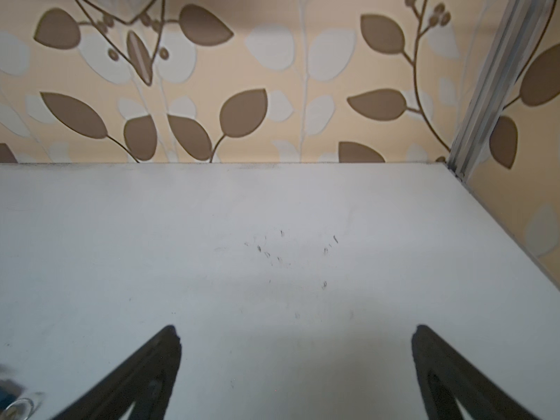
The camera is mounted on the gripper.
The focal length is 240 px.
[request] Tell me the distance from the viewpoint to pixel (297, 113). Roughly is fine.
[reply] 45 centimeters
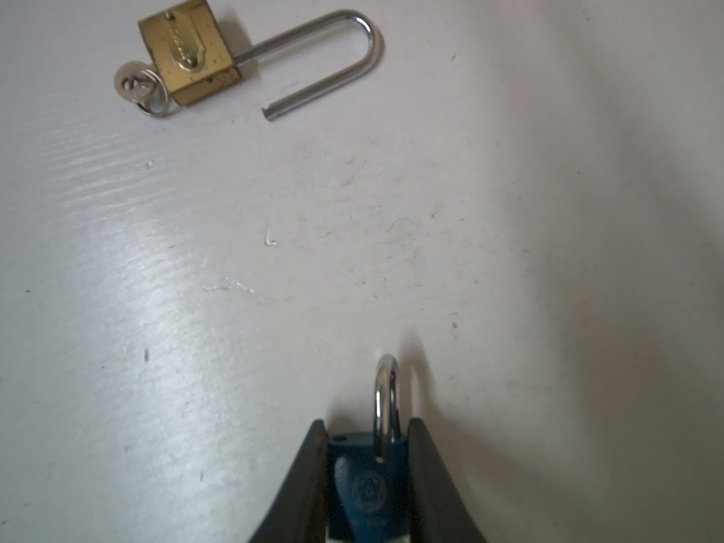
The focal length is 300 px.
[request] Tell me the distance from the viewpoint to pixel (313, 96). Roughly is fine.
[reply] 12 centimeters
